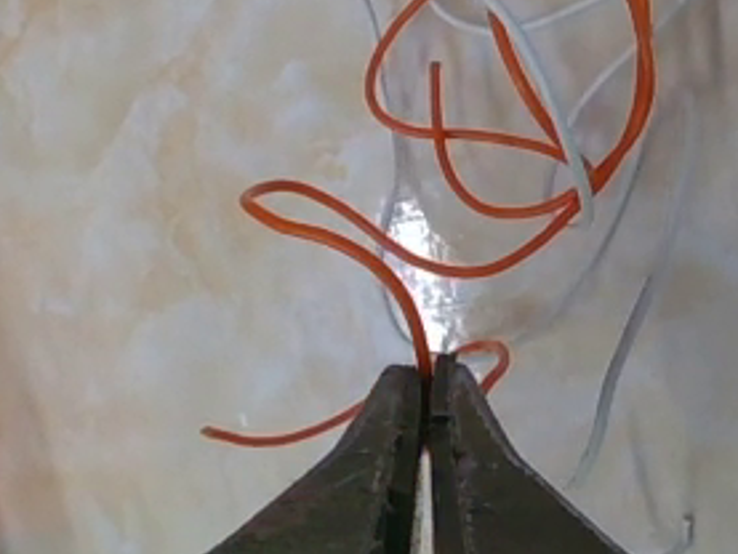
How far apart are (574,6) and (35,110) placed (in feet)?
0.493

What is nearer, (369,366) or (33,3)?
(369,366)

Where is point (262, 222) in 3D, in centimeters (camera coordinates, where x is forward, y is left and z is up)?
(23.8, 2.4, 1.2)

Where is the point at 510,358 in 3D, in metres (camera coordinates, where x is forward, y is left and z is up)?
(0.208, -0.028, -0.016)

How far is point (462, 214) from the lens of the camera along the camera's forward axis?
208 millimetres

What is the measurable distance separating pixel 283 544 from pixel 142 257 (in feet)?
0.605

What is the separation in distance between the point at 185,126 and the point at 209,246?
28mm

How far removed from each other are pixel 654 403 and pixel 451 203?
0.183 feet

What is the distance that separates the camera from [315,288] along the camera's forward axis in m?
0.233

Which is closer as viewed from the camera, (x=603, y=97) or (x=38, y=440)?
(x=603, y=97)

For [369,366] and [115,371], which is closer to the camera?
[369,366]

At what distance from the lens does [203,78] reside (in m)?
0.241

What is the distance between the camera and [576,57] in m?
0.189

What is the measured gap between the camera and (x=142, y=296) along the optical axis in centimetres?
26.3

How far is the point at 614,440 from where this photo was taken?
7.79 inches

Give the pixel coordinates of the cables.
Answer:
[507,75]

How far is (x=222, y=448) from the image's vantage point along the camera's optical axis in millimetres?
256

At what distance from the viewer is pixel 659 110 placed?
18.2 centimetres
